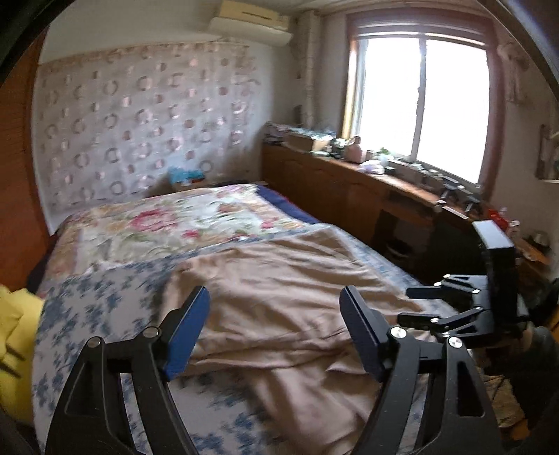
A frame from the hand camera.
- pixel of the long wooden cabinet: x=349, y=196
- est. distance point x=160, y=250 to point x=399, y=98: 203.5 cm
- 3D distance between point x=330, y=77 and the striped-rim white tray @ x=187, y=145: no striped-rim white tray in this image
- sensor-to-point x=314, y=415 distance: 16.4 cm
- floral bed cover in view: yes
